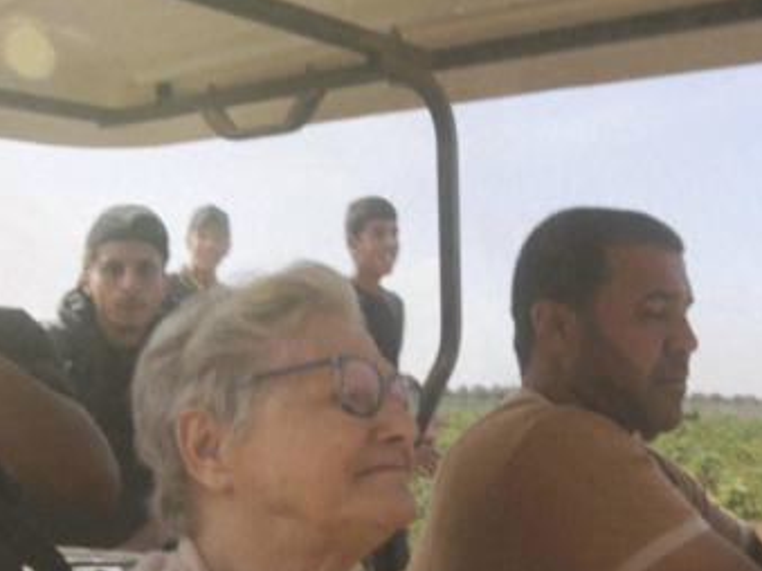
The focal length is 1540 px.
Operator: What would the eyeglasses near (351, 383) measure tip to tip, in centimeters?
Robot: 15.4 cm
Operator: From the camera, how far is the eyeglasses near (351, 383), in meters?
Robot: 1.341 m
